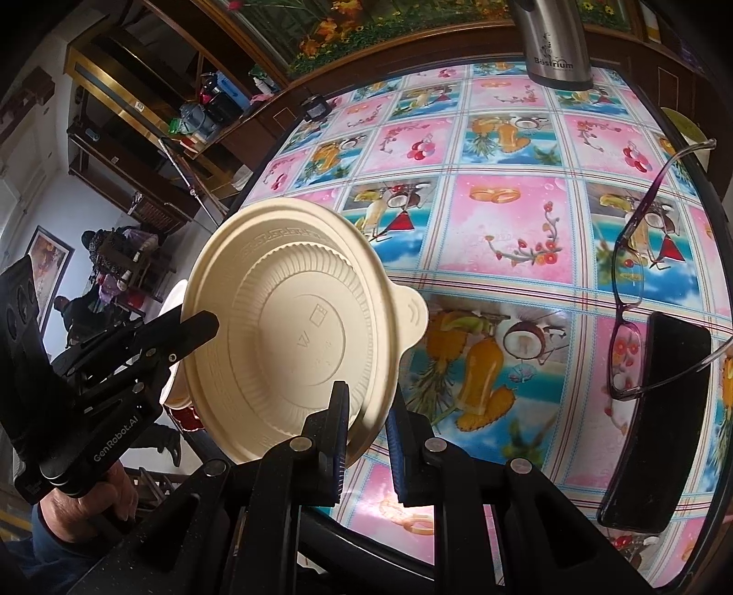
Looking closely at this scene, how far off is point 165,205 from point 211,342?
417.0 centimetres

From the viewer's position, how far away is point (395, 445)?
3.18 inches

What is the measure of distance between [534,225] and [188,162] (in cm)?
254.1

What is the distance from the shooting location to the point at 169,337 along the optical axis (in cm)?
13.4

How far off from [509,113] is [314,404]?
43.1cm

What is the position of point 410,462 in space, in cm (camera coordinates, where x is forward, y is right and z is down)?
(7.2, 1.4, 4.2)

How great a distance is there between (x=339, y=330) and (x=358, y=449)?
0.228 ft

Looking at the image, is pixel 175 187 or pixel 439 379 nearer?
pixel 439 379

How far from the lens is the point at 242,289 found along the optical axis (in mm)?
176

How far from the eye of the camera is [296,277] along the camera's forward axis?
0.168 metres

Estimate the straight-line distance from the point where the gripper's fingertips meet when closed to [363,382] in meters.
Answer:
0.014

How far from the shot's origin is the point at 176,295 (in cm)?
29.0

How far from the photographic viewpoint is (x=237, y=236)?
0.149m

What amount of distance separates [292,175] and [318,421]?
49.7 centimetres

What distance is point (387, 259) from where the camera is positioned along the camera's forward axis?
27.9 centimetres

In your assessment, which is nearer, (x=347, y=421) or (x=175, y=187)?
(x=347, y=421)

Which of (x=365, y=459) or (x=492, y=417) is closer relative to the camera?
(x=492, y=417)

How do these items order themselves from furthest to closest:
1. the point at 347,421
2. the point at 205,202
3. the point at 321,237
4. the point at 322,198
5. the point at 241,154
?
the point at 205,202
the point at 241,154
the point at 322,198
the point at 321,237
the point at 347,421

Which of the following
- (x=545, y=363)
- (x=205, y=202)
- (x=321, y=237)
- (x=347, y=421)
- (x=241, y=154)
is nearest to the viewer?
(x=347, y=421)

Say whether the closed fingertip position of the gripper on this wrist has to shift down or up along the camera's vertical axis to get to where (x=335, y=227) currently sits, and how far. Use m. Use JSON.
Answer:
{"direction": "up", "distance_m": 0.074}

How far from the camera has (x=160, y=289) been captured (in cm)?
277.9

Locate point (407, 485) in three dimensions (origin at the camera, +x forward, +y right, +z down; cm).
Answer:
(6.5, 1.2, 4.6)

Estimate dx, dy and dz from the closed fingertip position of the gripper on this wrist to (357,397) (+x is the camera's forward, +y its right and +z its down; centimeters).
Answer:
(1.5, -0.4, 0.7)

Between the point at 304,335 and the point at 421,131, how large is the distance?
1.171ft

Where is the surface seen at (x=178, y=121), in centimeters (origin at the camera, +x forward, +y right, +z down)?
(131.9, -131.7, -139.8)

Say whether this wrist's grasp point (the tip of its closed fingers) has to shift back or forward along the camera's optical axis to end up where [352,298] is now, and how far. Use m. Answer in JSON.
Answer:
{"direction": "forward", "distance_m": 0.022}

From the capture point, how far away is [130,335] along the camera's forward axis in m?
0.140
